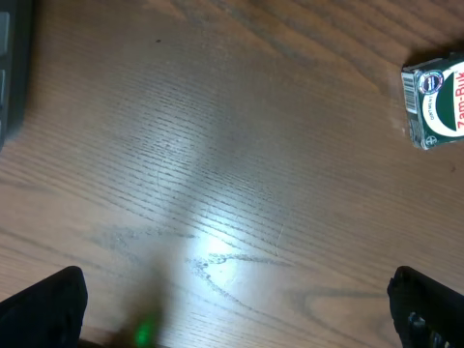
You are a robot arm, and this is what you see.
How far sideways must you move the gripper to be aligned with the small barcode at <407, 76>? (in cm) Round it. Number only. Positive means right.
13
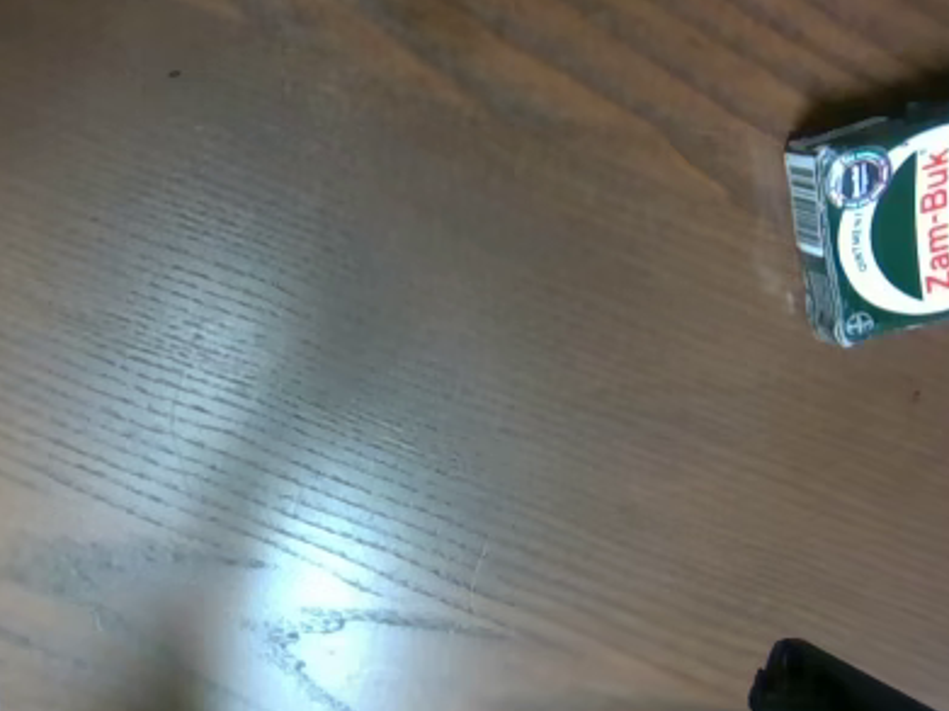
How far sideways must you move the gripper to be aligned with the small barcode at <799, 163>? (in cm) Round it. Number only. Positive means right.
13
